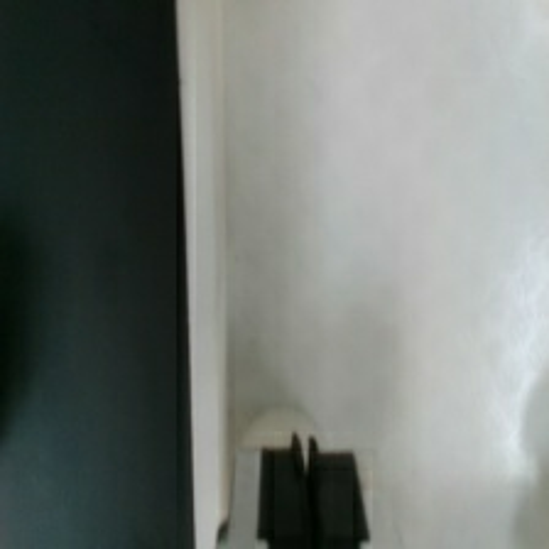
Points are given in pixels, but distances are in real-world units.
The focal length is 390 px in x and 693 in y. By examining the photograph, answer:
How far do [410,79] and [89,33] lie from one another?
0.090 metres

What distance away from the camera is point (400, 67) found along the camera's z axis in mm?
110

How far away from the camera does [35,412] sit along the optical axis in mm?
135

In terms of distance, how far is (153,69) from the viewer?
111 mm

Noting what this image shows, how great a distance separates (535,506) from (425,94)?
9.9 cm

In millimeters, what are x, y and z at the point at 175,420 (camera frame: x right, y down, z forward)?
(-36, 30, 135)

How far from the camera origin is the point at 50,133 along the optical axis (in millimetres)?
114

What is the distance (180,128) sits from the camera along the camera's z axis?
114 mm

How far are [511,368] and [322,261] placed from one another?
0.067m

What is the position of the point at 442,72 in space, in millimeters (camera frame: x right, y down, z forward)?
(46, -31, 110)

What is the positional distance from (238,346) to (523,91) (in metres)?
0.094

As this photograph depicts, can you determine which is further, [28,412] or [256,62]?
[28,412]

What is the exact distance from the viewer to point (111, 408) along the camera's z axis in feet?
0.442

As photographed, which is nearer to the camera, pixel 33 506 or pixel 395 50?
pixel 395 50

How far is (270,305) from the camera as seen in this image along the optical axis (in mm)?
126

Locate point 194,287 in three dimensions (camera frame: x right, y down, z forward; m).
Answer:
(-0.026, 0.003, 0.122)

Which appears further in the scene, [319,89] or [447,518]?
[447,518]

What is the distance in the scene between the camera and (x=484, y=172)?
11.6 centimetres

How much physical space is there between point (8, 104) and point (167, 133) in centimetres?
4.6

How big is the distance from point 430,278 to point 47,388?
0.424 ft

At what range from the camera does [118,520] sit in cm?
14.5
